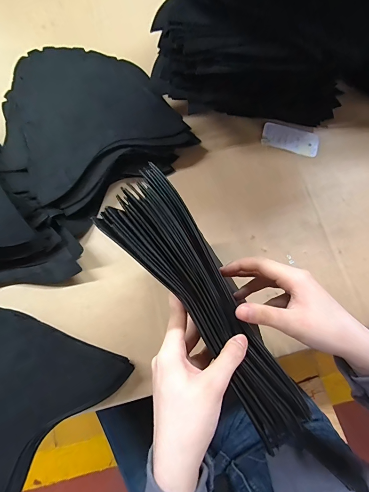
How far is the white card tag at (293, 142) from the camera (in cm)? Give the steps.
Edge pixels: (262, 130), (318, 146)
Physical size ≈ 10.9 cm
Apparent size = √((318 − 262)² + (146 − 130)²) = 58 px
Focal length ≈ 290 px
Depth = focal length × physical size / apparent size = 290 × 10.9 / 58 = 54.5 cm
